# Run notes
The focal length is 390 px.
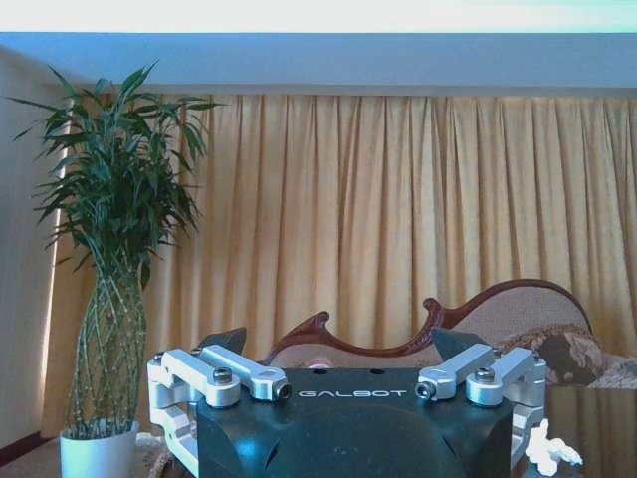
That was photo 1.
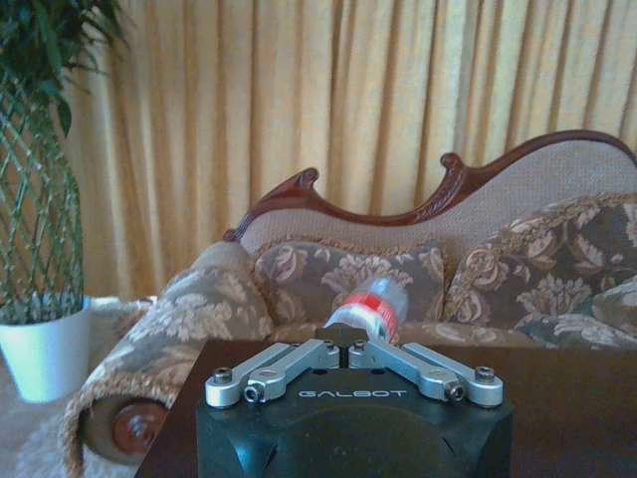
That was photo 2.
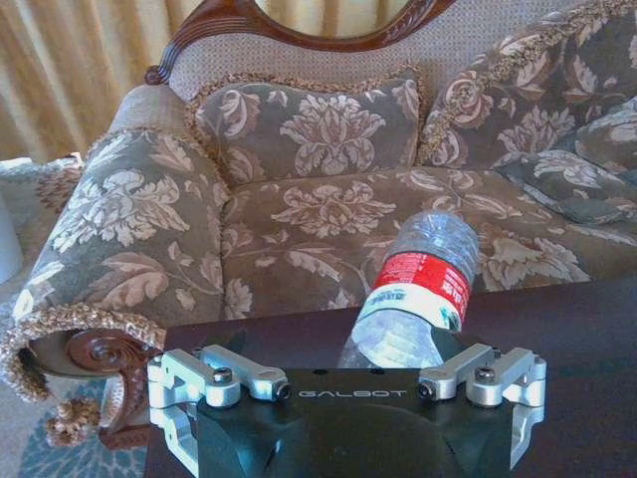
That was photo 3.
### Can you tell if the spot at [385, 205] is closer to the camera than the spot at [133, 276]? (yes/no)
No

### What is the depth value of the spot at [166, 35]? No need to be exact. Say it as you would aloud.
One hundred sixty-two centimetres

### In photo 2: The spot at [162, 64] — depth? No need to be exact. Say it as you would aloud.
One hundred ninety centimetres

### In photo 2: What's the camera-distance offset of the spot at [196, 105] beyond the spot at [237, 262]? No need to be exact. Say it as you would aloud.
Sixty centimetres

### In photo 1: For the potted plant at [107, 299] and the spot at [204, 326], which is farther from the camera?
The spot at [204, 326]

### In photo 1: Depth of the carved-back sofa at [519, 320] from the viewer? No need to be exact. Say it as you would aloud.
One hundred ninety-three centimetres

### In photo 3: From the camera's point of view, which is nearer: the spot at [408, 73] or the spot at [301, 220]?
The spot at [301, 220]

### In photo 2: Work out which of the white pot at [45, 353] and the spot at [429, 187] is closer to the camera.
The white pot at [45, 353]

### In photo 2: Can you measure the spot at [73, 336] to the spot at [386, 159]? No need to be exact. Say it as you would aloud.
One hundred sixty-five centimetres

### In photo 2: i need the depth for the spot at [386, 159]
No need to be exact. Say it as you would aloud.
Two hundred seven centimetres

